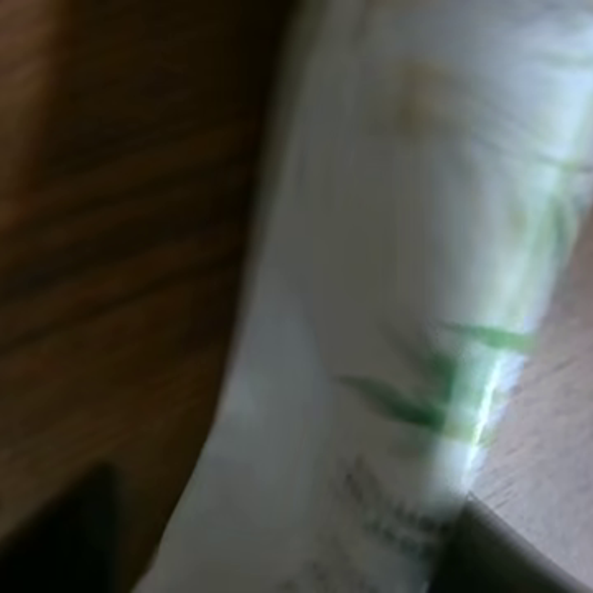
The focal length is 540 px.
Straight-line range from the fingertips to the white pouch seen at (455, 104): 9.3 centimetres.
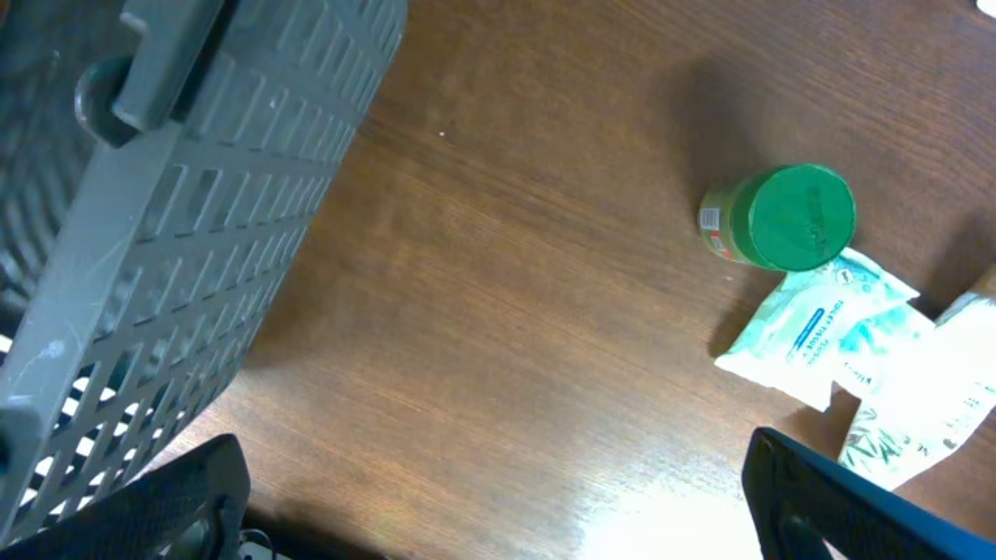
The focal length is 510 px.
Straight-line range from the fingertips to the grey slatted basket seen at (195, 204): 15.2 centimetres.
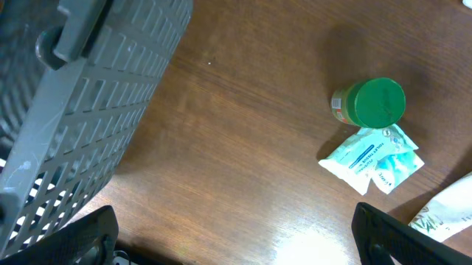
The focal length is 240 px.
Straight-line range from the fingertips to the grey slotted basket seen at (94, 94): 15.2 centimetres.
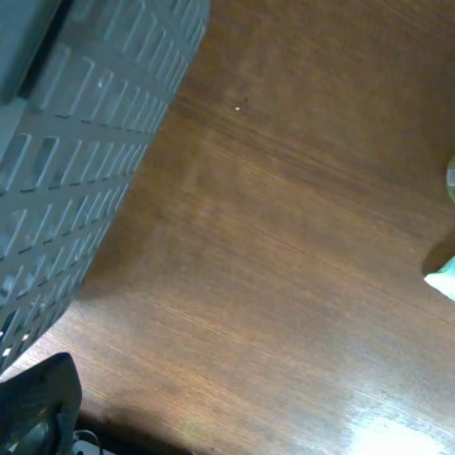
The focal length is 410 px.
Straight-line range from the fingertips to the grey slotted basket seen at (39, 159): 15.2 centimetres.
